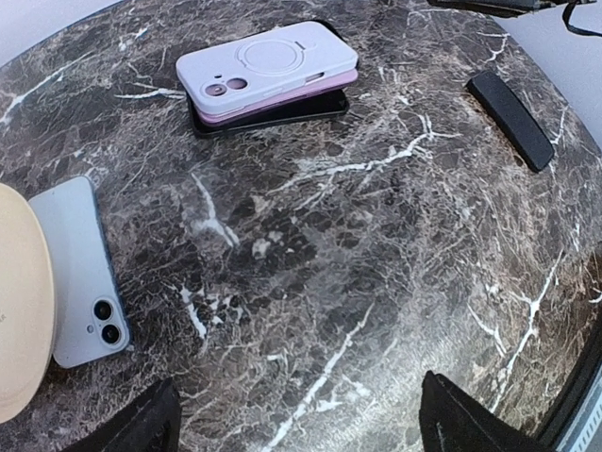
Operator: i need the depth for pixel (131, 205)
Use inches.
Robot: 9.2 in
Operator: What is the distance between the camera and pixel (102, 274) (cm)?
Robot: 20.6 cm
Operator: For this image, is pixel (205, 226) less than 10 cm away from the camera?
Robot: No
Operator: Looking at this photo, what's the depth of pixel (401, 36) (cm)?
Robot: 36.4 cm
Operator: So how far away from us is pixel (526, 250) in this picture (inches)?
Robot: 11.7 in
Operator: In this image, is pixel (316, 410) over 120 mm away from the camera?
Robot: Yes
